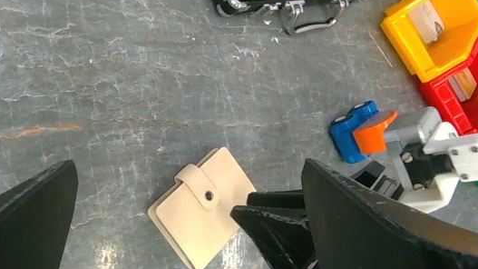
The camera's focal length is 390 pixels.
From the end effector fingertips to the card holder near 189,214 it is 224mm.
